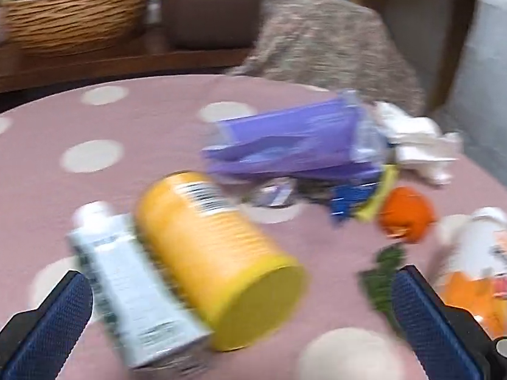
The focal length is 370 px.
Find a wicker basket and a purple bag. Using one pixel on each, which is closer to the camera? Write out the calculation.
Wicker basket: at (76, 13), depth ≈ 66.6 cm
Purple bag: at (288, 141), depth ≈ 28.2 cm
Comparison: 28.2 < 66.6
Closer: purple bag
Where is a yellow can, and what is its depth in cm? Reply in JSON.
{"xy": [219, 259], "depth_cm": 19.5}
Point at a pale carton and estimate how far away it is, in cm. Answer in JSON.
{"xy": [133, 298], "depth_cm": 18.9}
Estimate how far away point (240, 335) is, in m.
0.206
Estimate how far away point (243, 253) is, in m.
0.199
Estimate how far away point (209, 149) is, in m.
0.316
